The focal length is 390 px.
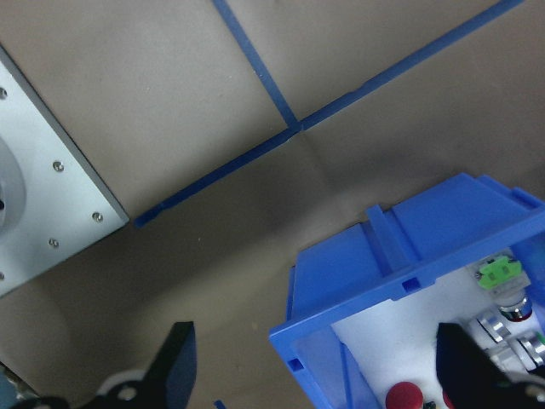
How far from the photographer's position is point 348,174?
1.199ft

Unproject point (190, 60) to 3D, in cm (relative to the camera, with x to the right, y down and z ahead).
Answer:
(-7.5, -12.6, 34.5)

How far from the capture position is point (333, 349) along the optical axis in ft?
1.180

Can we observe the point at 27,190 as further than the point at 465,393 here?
Yes

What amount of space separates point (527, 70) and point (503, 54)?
2.5 centimetres

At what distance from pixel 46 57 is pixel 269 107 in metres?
0.206

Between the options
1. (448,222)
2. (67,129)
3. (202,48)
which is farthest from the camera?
(67,129)

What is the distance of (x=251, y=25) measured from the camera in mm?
333

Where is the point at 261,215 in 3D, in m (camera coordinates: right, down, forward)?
(-0.014, 0.010, 0.384)

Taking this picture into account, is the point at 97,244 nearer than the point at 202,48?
No

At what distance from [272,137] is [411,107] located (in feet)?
0.408

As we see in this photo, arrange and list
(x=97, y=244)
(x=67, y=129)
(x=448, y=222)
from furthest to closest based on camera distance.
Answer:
(x=97, y=244), (x=67, y=129), (x=448, y=222)

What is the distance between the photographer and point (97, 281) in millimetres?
420

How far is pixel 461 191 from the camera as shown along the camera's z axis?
0.326 meters

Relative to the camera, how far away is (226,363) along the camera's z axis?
440 mm

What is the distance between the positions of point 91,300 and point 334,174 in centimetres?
29.3

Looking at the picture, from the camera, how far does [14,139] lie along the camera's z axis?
14.52 inches

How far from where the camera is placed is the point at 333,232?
15.13 inches

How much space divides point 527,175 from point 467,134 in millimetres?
68

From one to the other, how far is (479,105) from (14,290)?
0.506 m

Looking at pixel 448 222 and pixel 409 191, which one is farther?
pixel 409 191

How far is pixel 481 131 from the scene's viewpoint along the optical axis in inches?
13.58

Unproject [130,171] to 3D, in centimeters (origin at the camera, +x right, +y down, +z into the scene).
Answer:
(-14.0, -3.2, 38.0)
